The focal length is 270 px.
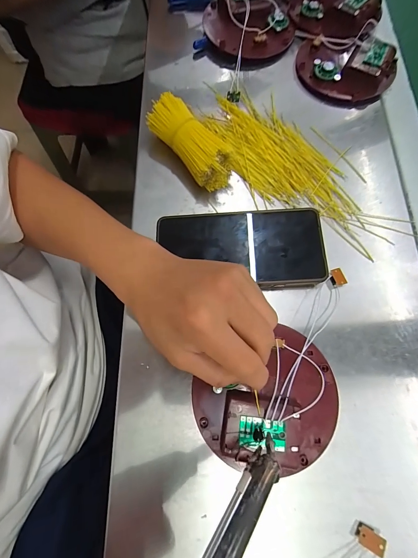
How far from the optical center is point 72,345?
0.303 metres

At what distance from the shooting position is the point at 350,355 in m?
0.251

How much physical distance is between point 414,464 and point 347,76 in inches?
15.77

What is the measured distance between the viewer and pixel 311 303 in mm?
268

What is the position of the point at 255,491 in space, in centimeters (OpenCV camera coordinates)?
(2.6, 11.9, 15.0)

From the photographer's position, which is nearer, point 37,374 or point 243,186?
point 37,374

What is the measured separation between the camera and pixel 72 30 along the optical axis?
48.7cm

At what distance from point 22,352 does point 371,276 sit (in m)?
0.331

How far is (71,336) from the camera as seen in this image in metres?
0.305

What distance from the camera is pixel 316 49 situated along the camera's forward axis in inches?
13.00

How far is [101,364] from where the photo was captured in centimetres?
34.0

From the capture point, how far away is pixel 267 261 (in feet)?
0.839

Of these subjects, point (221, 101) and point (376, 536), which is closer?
point (376, 536)

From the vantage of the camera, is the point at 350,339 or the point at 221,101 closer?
the point at 350,339

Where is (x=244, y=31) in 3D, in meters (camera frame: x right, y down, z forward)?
(0.042, -0.289, 0.313)

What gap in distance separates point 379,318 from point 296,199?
0.473ft

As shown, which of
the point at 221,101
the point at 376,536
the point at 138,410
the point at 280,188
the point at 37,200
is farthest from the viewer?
the point at 138,410

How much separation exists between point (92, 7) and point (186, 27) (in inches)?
7.81

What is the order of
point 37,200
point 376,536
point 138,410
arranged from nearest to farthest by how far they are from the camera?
point 376,536 < point 37,200 < point 138,410

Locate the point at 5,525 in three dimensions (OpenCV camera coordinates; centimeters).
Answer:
(-21.8, 26.4, 28.6)

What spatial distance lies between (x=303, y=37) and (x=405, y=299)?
34.9cm

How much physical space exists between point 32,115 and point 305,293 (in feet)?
2.854

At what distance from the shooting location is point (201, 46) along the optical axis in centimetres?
34.6
